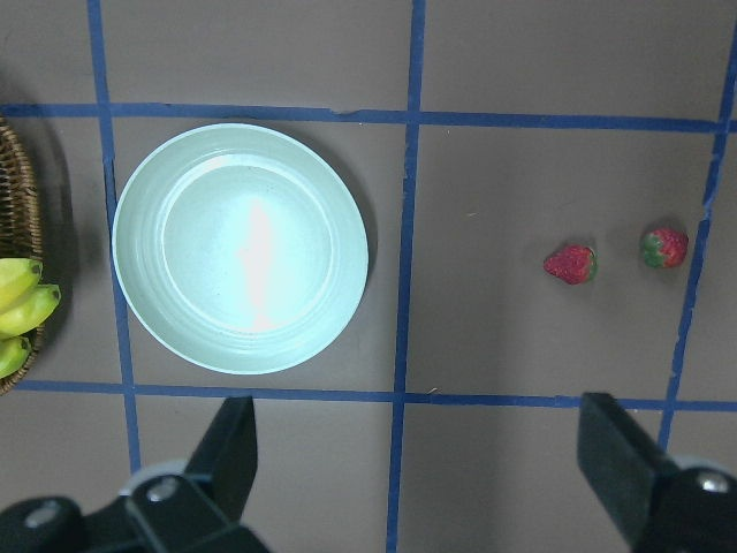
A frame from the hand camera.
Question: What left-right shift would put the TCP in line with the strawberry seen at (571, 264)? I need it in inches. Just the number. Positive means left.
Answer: -5.2

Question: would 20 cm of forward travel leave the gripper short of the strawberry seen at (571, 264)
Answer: Yes.

